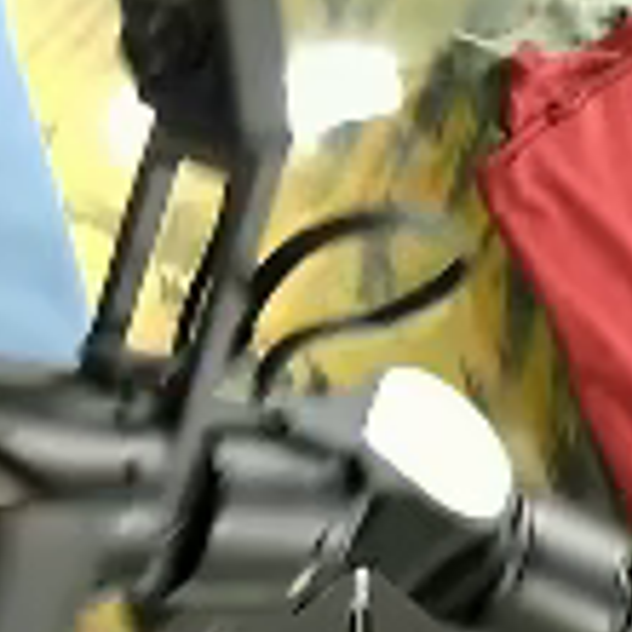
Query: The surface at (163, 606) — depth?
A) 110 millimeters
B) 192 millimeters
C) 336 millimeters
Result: C)
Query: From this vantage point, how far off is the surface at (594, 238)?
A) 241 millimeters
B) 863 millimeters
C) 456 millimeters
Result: B)
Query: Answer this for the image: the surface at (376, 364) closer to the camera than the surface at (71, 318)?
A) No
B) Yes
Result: A)
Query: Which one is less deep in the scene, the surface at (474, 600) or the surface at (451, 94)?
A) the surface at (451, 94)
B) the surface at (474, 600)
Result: B)
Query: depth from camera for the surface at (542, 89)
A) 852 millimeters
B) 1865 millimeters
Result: A)
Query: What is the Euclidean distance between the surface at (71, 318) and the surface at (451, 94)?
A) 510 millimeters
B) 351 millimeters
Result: B)
